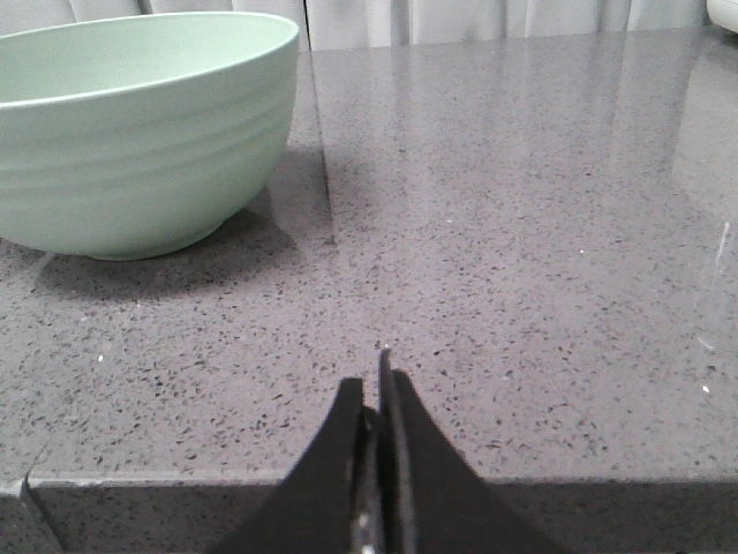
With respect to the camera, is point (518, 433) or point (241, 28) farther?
point (241, 28)

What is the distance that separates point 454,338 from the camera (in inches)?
8.88

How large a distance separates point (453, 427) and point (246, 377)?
0.079m

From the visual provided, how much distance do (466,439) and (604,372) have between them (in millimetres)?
60

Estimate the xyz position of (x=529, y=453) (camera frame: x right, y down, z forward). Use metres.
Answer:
(0.051, 0.059, 0.177)

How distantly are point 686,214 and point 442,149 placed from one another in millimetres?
163

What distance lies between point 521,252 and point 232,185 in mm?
142

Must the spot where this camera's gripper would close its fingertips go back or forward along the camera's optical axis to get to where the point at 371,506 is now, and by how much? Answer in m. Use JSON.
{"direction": "back", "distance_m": 0.023}

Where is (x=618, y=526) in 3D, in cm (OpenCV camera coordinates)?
(7.7, 8.0, 17.5)

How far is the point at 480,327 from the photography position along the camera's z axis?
9.06 inches

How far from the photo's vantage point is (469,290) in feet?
0.828

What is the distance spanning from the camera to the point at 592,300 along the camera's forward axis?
0.241m

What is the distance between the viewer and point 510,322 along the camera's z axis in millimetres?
232

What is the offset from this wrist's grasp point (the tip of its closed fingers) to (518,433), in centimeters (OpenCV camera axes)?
(4.6, 2.3, 6.7)

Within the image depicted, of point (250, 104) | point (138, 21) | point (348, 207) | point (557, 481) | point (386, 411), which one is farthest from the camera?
point (138, 21)

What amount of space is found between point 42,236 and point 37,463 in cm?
10.3

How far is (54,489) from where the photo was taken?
0.181 meters

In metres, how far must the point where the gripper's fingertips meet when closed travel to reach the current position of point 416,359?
0.102

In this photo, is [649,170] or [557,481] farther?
[649,170]

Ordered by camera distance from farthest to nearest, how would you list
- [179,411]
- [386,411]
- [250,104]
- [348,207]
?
[348,207] > [250,104] > [179,411] > [386,411]

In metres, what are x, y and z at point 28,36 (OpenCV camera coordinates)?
(-0.201, -0.135, 0.341)

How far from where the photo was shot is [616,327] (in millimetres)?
225

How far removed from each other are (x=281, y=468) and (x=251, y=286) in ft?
0.350

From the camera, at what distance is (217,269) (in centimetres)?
28.2

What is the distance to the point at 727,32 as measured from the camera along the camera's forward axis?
652 millimetres

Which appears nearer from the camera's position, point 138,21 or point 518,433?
point 518,433

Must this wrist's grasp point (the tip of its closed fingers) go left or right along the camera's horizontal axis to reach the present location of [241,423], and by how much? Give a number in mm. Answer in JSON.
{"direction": "left", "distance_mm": 45}
